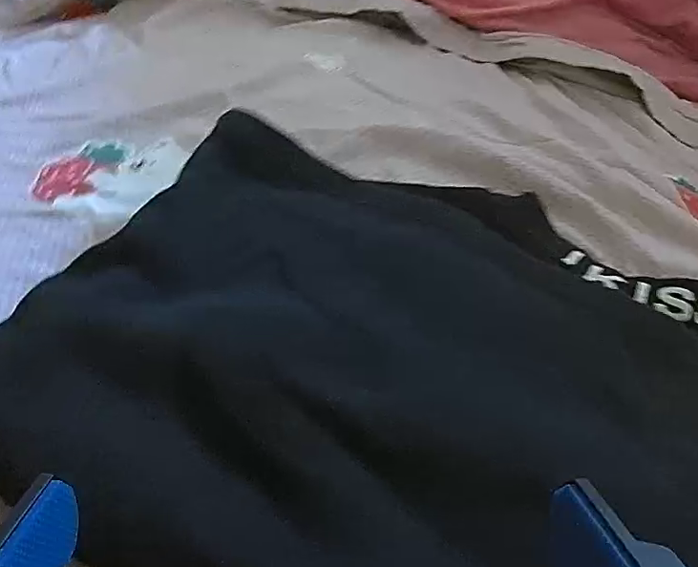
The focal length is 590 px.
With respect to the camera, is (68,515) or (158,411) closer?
(68,515)

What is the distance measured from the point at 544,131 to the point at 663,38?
0.254 m

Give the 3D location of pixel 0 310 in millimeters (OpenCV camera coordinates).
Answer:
(-146, 10, 215)

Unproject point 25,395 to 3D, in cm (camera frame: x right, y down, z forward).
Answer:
(-10.3, 3.5, 16.5)

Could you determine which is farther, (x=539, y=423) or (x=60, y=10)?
(x=60, y=10)

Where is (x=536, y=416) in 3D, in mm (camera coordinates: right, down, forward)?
(65, 45, 190)

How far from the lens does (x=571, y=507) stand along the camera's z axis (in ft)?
0.321

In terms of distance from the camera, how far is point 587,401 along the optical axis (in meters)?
0.201

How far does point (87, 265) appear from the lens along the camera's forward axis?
0.213 metres

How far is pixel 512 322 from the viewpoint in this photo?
224 mm

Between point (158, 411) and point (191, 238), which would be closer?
point (158, 411)

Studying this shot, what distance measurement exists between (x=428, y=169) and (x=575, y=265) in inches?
4.25

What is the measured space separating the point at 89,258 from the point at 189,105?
0.607ft

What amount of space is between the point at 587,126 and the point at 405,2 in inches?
8.48

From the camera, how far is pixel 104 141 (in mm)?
332

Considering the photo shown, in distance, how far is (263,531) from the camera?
0.485ft

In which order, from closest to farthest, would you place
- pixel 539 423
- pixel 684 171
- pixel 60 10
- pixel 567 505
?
pixel 567 505 < pixel 539 423 < pixel 684 171 < pixel 60 10

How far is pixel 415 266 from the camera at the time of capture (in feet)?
0.761

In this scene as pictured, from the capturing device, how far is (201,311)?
0.198 meters

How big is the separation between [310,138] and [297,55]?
140 mm

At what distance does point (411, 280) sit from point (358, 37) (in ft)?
1.146

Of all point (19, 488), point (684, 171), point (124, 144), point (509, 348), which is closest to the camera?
point (19, 488)

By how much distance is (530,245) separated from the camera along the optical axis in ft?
0.933
